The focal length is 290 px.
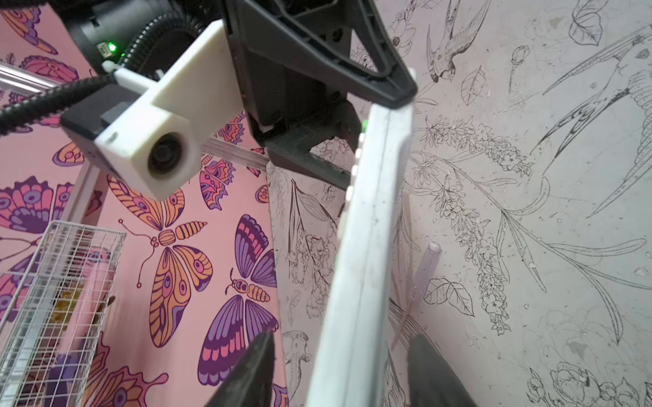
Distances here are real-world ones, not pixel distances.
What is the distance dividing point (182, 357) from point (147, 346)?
61mm

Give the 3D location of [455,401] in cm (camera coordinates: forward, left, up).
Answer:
(6.8, -2.9, -4.2)

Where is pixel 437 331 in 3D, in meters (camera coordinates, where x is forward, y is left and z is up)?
(0.353, -0.133, -0.141)

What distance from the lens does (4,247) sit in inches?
20.12

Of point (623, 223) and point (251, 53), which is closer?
point (251, 53)

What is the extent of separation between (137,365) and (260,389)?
1.840 ft

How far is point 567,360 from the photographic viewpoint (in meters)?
0.250

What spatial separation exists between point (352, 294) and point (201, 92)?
0.130 m

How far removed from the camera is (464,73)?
0.387 m

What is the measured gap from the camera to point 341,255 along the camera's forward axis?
0.266 feet

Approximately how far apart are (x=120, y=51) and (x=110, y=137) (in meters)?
0.094

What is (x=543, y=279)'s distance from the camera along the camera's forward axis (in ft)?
0.896

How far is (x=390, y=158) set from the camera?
0.101 metres

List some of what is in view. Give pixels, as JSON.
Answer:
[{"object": "clear-handled screwdriver", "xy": [424, 273]}]

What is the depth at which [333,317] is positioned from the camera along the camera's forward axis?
0.238 ft

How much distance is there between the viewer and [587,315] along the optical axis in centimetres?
24.3

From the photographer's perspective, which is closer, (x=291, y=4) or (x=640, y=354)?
(x=291, y=4)

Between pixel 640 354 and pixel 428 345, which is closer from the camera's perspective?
pixel 428 345
